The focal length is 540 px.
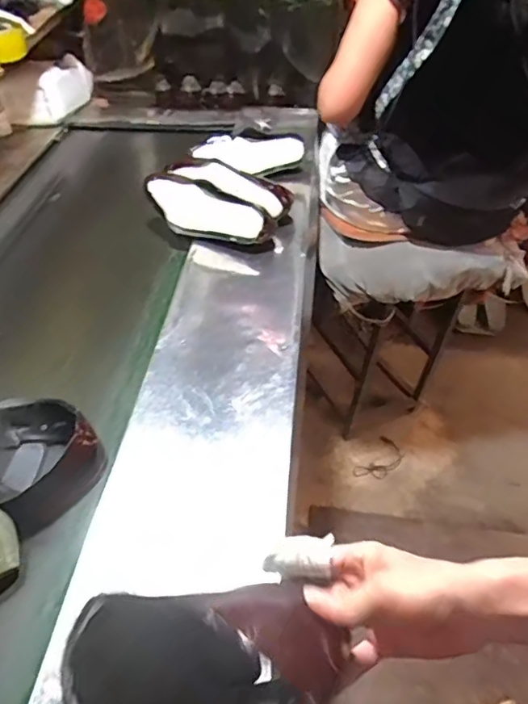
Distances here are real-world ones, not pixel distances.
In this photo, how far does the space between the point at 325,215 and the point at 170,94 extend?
69.8 centimetres

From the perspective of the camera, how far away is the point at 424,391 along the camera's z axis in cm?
179.9

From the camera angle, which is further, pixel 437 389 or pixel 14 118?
pixel 437 389

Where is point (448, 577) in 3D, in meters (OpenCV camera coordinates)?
(0.138, 0.169, 0.407)

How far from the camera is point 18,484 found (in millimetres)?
708

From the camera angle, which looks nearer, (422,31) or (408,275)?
(422,31)

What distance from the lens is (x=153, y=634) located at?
1.633 ft

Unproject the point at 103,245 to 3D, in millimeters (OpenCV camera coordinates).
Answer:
(-430, -287, 1456)

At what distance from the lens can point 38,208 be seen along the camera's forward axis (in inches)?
51.25

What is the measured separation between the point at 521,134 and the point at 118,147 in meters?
0.982

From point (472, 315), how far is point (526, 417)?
38.4 cm

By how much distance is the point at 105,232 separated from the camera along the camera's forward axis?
1.463 meters

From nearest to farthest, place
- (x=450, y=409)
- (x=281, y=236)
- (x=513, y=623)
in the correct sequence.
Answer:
(x=513, y=623), (x=281, y=236), (x=450, y=409)

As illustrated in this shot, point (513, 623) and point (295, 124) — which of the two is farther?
point (295, 124)

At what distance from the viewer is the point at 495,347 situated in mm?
1879

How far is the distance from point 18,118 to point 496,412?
166.8cm

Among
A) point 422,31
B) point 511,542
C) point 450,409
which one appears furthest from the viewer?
point 450,409

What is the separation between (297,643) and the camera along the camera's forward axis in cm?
40.1

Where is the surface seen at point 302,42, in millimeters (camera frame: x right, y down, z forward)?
(105, -851, 1492)

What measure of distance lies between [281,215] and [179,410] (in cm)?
51.1

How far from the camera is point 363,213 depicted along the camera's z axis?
1227 mm

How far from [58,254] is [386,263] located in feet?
2.593

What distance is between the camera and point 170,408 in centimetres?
78.8
